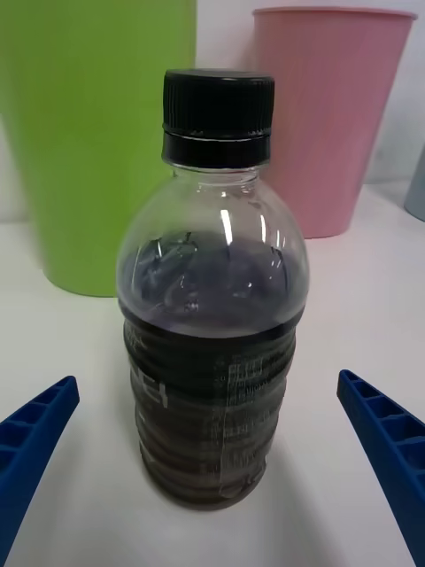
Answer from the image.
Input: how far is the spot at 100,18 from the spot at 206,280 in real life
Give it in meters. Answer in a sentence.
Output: From the spot at 206,280 to the spot at 100,18 it is 0.187 m.
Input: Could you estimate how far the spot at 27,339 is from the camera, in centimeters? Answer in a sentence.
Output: Along the camera's viewing axis, the spot at 27,339 is 26.4 cm out.
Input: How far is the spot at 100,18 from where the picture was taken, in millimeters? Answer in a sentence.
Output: The range from the camera to the spot at 100,18 is 195 mm.
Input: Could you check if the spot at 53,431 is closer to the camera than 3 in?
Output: No
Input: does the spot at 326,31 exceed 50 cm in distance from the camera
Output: No
